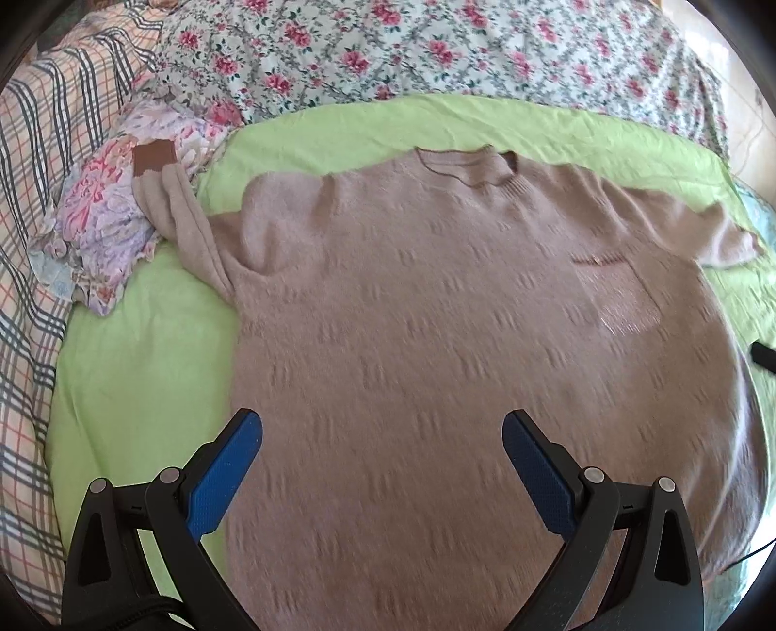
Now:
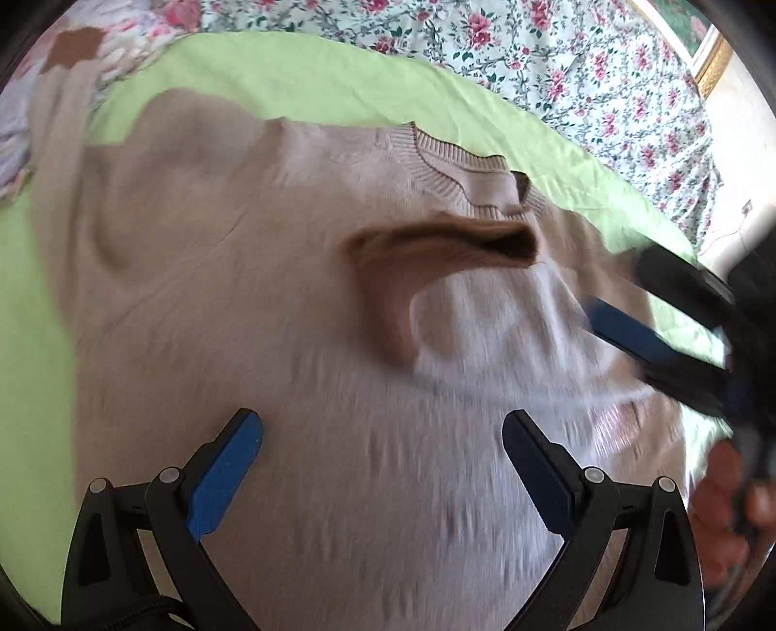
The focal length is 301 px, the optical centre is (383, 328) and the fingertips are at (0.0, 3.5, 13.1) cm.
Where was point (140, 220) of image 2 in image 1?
[268, 248]
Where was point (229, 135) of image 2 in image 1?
[302, 192]
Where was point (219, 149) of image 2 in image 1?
[299, 202]
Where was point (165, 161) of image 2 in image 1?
[270, 215]
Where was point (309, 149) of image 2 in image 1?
[353, 187]
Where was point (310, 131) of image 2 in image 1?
[351, 176]
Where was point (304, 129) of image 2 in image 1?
[347, 175]
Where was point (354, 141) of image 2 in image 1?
[380, 173]
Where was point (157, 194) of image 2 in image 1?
[271, 233]
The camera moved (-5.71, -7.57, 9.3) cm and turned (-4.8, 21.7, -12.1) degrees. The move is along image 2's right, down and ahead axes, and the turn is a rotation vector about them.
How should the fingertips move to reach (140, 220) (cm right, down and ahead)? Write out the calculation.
Match in image 1: (268, 248)
Lens distortion: too large to triangulate
Depth by eye ≈ 11.3 cm
Right of the camera ≈ -12.9 cm
Down from the camera ≈ -5.7 cm
From the fingertips = (right, down, depth) − fingertips = (-12.9, -5.7, 11.3) − (0.0, 3.5, 13.1) = (-12.9, -9.2, -1.8) cm
Is that point where the fingertips would close? no
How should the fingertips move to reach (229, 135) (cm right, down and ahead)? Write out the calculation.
Match in image 1: (302, 192)
Lens distortion: too large to triangulate
Depth by eye ≈ 14.4 cm
Right of the camera ≈ -9.8 cm
Down from the camera ≈ -12.3 cm
From the fingertips = (right, down, depth) − fingertips = (-9.8, -12.3, 14.4) − (0.0, 3.5, 13.1) = (-9.8, -15.8, 1.3) cm
Is that point where the fingertips would close? no
